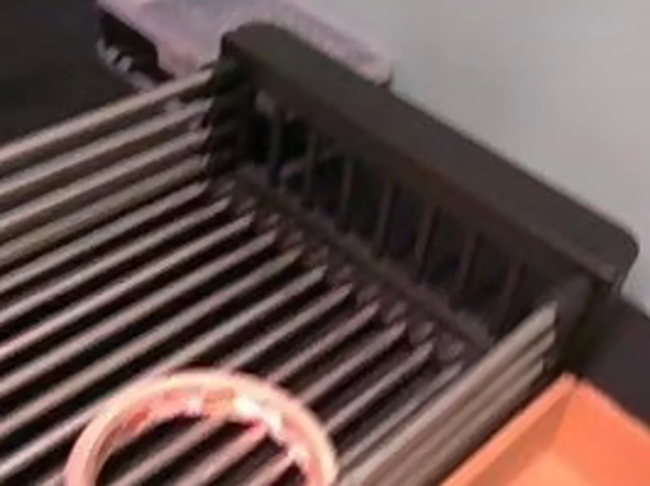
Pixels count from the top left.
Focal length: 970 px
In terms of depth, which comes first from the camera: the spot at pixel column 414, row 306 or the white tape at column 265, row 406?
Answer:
the white tape at column 265, row 406
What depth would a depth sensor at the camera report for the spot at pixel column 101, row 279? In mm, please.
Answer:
431 millimetres
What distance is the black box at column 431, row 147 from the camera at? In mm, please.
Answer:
395 millimetres
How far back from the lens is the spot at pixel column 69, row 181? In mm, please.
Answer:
420 millimetres
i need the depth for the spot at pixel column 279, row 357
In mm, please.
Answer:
413 millimetres
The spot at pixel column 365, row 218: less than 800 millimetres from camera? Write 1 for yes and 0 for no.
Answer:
1
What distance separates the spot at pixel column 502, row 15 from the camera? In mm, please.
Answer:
468 millimetres
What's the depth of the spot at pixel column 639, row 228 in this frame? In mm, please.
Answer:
453 millimetres
